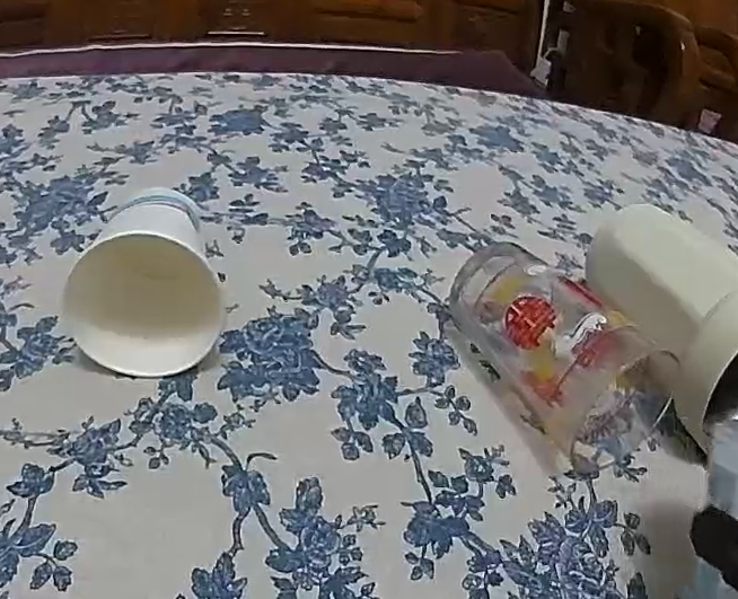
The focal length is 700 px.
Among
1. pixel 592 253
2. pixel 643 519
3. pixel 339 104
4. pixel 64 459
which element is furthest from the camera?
pixel 339 104

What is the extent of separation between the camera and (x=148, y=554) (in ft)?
0.734

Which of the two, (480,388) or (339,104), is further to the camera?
(339,104)

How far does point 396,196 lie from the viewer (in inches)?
19.15

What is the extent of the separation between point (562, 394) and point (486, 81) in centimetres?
101.1

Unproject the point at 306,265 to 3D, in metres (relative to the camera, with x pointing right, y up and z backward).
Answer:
(-0.035, 0.019, -0.393)

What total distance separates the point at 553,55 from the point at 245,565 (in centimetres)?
121.6

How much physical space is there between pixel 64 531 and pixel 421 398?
0.548ft

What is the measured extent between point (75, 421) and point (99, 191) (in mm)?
219

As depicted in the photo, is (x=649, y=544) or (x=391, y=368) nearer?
(x=649, y=544)

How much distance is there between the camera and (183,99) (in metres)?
0.598

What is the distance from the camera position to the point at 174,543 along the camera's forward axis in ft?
0.754

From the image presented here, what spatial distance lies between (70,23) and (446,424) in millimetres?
1205

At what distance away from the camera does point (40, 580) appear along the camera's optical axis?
205mm

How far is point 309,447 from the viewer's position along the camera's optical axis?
0.279 metres

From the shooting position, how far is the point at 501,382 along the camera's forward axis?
335 millimetres

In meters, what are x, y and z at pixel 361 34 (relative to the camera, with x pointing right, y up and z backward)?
(0.003, 0.523, -1.300)

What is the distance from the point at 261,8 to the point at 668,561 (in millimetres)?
1230

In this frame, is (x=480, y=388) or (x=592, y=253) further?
(x=592, y=253)

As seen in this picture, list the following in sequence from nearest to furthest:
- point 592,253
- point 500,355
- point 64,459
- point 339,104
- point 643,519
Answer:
point 64,459 → point 643,519 → point 500,355 → point 592,253 → point 339,104

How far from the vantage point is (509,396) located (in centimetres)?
32.8

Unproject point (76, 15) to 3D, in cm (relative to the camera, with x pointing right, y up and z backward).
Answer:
(-52.3, 56.9, -117.0)

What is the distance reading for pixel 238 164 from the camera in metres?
0.495
